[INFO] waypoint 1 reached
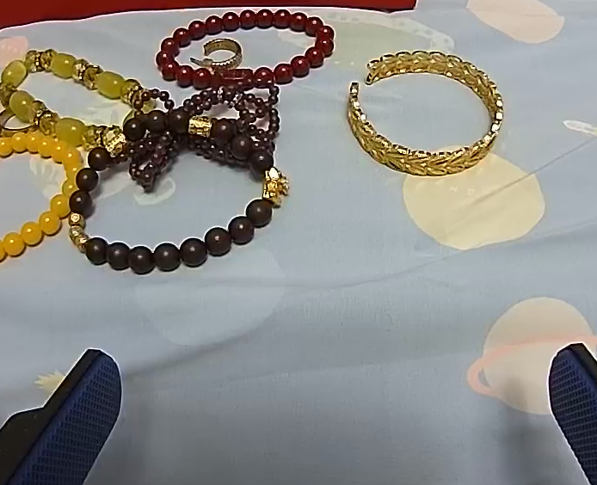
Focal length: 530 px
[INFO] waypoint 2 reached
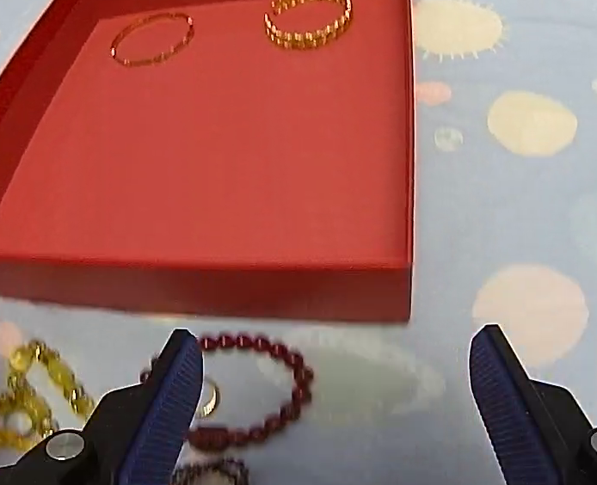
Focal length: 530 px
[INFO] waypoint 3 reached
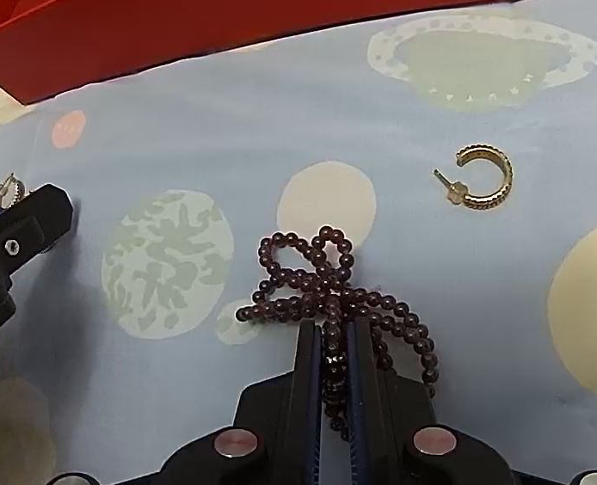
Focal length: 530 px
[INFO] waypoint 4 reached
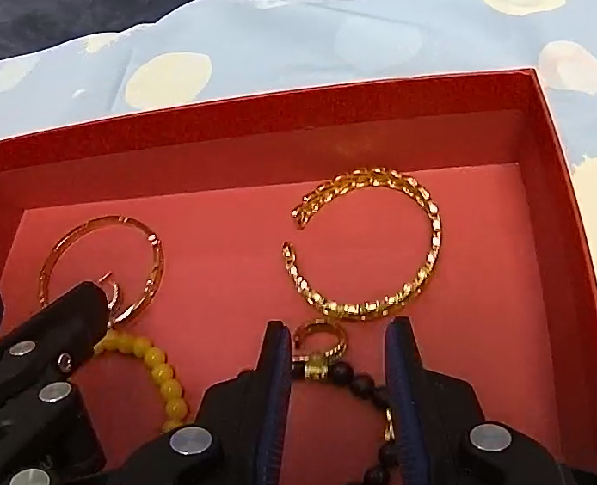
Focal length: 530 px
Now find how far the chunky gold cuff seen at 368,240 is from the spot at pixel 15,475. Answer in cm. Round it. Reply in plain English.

The straight-line distance between the spot at pixel 15,475 and the chunky gold cuff seen at 368,240 is 15cm.

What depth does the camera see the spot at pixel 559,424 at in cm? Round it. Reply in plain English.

The spot at pixel 559,424 appears at a camera distance of 14cm.

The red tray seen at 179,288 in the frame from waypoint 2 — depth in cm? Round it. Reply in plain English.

The picture puts the red tray seen at 179,288 in the frame from waypoint 2 at a depth of 20cm.

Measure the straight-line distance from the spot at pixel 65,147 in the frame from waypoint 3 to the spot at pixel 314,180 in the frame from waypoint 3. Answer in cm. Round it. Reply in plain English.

The direct distance between the spot at pixel 65,147 in the frame from waypoint 3 and the spot at pixel 314,180 in the frame from waypoint 3 works out to 12cm.

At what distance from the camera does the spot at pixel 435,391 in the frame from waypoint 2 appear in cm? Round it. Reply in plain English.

The picture puts the spot at pixel 435,391 in the frame from waypoint 2 at a depth of 19cm.

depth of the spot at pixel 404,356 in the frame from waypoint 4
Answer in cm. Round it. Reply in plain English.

The spot at pixel 404,356 in the frame from waypoint 4 appears at a camera distance of 11cm.

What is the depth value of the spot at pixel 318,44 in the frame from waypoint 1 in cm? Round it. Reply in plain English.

The distance from the camera to the spot at pixel 318,44 in the frame from waypoint 1 comes out to 20cm.

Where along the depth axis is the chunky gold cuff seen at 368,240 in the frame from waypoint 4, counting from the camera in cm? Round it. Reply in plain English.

The chunky gold cuff seen at 368,240 in the frame from waypoint 4 has a depth from the camera of 19cm.

